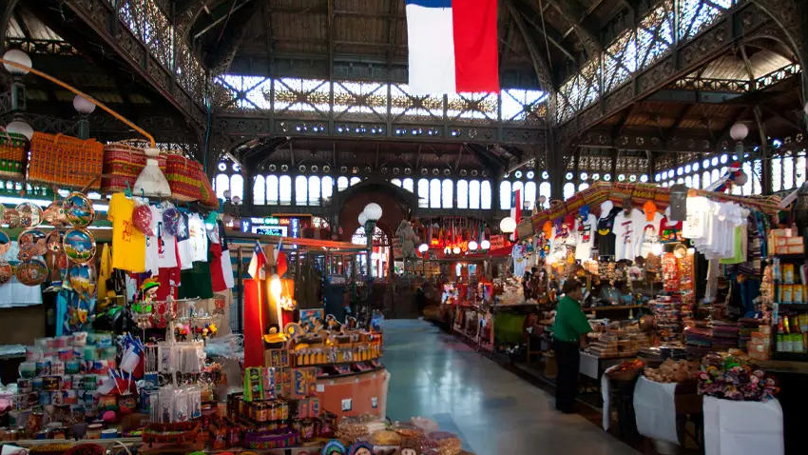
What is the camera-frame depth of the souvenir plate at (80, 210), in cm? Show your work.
Edge pixels: (78, 192), (78, 228)
Actual size across the view ≈ 26.9 cm
Size in pixels = 228 - 192 = 36 px
Focal length ≈ 590 px
Distance from the camera = focal length × actual size / size in pixels = 590 × 26.9 / 36 = 440.9 cm
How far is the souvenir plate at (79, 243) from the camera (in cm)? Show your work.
Edge pixels: (79, 229), (79, 263)
Actual size across the view ≈ 26.8 cm
Size in pixels = 263 - 229 = 34 px
Distance from the camera = focal length × actual size / size in pixels = 590 × 26.8 / 34 = 465.1 cm
